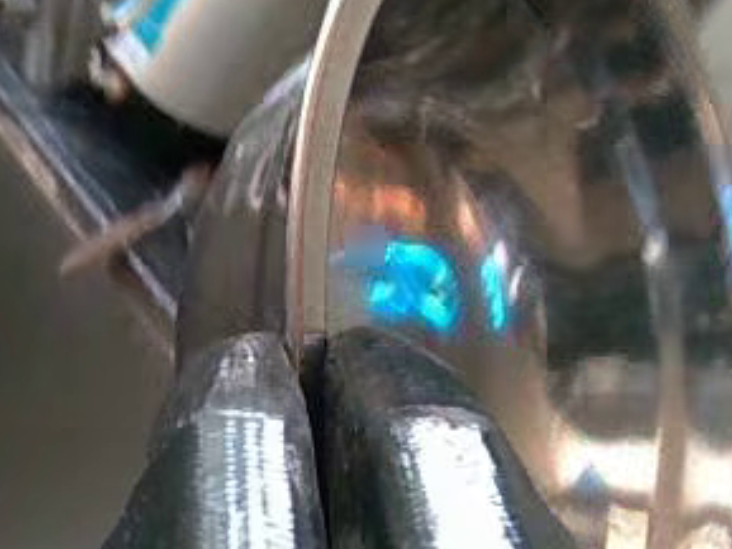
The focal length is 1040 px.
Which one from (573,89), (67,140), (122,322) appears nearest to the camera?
(573,89)

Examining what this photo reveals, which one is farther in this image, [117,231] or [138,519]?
[117,231]

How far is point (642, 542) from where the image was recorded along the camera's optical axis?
0.672 ft

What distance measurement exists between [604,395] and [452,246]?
0.047 metres

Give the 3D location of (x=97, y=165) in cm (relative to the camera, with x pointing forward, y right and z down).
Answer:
(45.7, -12.5, -5.1)

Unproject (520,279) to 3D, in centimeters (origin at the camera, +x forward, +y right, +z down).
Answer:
(21.4, 3.1, 0.1)

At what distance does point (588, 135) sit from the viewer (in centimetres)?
20.7

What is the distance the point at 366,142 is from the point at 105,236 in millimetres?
252

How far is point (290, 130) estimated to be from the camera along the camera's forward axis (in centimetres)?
10.7

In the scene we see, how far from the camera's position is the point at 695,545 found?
0.669 feet

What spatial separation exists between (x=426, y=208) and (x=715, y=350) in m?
0.068

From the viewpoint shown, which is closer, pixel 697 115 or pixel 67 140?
pixel 697 115

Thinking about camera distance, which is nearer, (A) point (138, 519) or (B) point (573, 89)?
(A) point (138, 519)

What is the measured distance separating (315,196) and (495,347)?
115 mm

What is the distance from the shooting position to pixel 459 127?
7.74 inches

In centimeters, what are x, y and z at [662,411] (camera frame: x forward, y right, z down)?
(21.6, 6.0, 2.8)

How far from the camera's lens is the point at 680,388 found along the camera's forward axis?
0.217 metres

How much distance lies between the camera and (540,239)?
0.214 metres

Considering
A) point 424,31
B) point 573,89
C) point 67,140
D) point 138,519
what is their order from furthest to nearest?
point 67,140
point 573,89
point 424,31
point 138,519

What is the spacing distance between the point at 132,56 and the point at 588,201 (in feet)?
1.111

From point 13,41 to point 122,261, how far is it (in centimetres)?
10.0

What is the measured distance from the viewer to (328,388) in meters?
0.093

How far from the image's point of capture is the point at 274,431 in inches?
2.86
